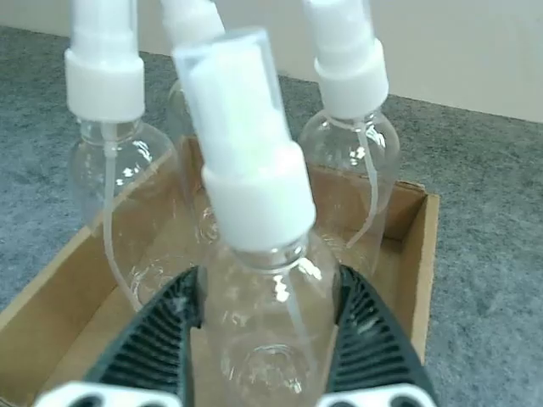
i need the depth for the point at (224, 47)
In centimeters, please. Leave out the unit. 6.7
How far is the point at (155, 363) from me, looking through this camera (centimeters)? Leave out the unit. 8.0
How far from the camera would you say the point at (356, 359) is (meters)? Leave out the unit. 0.086
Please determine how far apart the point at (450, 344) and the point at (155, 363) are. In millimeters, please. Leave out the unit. 151
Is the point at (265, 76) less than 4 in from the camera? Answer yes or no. yes
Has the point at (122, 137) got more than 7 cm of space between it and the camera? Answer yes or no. yes
